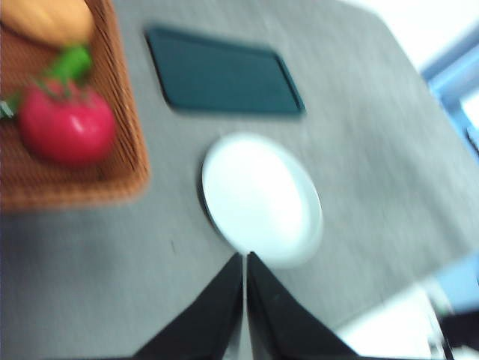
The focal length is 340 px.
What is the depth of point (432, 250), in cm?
62.7
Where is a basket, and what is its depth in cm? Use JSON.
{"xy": [34, 183], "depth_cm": 32.2}
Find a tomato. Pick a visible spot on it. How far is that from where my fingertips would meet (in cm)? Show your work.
Where the fingertips would meet: at (247, 262), depth ≈ 12.3 cm
Tomato: at (65, 120), depth ≈ 28.6 cm
Forward = object depth - fingertip depth = 28.6 - 12.3 = 16.3 cm
Right of the fingertips ≈ -15.1 cm
Down from the fingertips ≈ -8.0 cm
Total distance = √(forward² + right² + down²) = √(16.3² + (-15.1)² + (-8.0)²) = 23.6 cm
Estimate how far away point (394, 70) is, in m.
0.943
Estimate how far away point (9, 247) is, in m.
0.294
